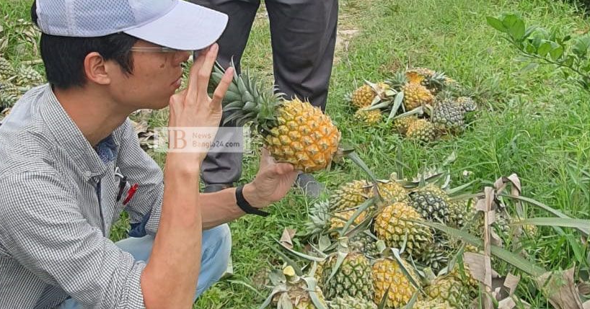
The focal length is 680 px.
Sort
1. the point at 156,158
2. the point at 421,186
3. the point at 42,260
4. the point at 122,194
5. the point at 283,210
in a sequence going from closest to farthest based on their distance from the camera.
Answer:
the point at 42,260 → the point at 122,194 → the point at 421,186 → the point at 283,210 → the point at 156,158

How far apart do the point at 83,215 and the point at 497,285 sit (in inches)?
64.7

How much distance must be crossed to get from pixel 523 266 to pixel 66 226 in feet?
5.73

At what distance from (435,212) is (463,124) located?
1649 mm

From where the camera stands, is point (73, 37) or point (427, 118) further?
point (427, 118)

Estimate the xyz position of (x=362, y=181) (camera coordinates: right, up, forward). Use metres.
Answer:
(0.33, -0.13, 3.34)

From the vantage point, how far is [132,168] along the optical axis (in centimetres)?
278

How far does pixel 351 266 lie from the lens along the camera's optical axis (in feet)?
9.16

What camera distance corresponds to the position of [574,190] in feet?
10.9

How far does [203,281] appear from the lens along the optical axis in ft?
9.39

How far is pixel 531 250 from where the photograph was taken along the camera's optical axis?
10.0ft

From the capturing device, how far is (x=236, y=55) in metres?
4.04

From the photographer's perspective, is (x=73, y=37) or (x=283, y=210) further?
(x=283, y=210)

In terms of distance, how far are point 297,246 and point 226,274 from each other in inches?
15.7

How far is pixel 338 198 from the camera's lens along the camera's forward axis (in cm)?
327

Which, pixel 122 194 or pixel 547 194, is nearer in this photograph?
pixel 122 194

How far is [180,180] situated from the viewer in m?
2.16

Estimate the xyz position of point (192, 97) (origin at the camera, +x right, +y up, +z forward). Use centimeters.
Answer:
(-33, 18, 217)

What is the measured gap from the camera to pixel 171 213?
2.14 metres

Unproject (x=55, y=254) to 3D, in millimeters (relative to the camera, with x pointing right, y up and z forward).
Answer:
(-719, -300, 2007)

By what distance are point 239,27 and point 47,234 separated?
2.26 metres

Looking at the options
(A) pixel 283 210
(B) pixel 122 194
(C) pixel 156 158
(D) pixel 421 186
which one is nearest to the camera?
(B) pixel 122 194

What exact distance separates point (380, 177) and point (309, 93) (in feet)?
2.25
